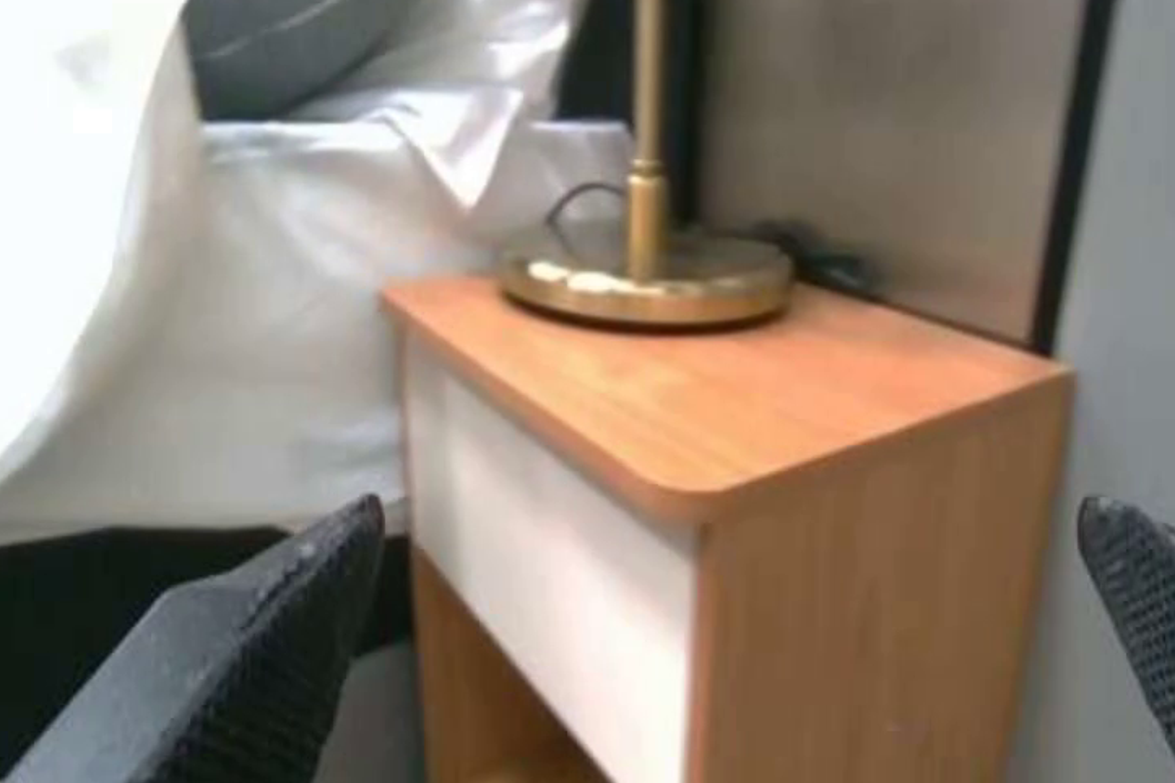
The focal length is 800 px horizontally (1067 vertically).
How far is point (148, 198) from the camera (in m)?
0.48
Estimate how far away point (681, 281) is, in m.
0.58
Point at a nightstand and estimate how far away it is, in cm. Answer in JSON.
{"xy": [790, 575], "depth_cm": 41.8}
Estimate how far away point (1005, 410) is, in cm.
52.7
